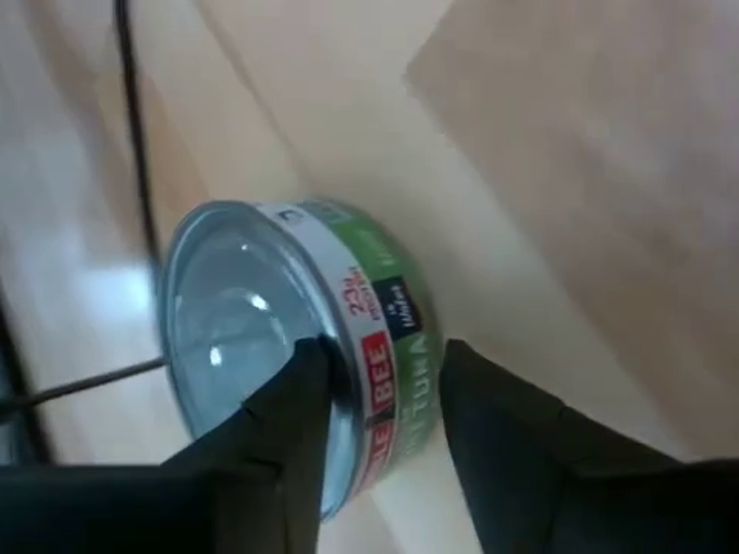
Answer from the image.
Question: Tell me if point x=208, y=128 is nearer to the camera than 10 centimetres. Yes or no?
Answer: no

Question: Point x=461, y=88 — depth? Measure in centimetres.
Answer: Close to 10.0 centimetres.

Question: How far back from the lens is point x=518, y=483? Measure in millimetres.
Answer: Around 71 millimetres.

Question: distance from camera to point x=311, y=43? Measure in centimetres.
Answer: Roughly 12.2 centimetres from the viewpoint.

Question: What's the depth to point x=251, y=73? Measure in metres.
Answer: That's 0.138 metres.

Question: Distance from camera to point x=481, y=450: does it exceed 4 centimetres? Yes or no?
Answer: yes

